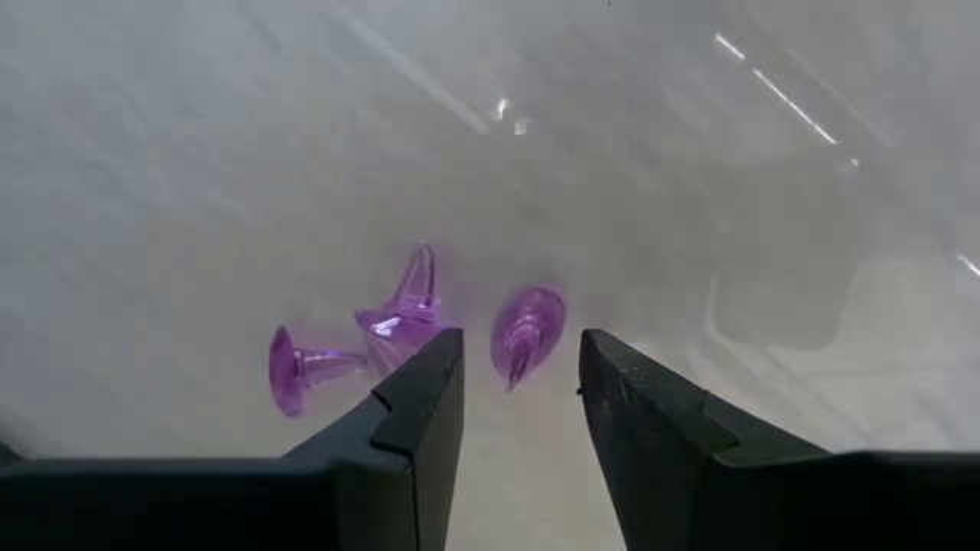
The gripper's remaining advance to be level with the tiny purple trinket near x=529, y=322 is 8 mm.
